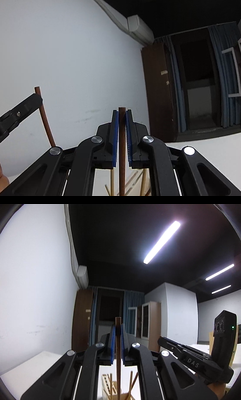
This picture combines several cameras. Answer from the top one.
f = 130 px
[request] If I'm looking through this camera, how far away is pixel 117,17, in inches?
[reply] 67.7
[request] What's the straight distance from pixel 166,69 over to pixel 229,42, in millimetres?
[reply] 1733
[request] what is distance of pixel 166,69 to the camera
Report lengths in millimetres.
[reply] 2131
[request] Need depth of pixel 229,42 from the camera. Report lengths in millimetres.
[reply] 1991
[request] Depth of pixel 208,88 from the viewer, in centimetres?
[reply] 282.5
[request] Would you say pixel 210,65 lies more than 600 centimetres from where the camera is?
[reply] No
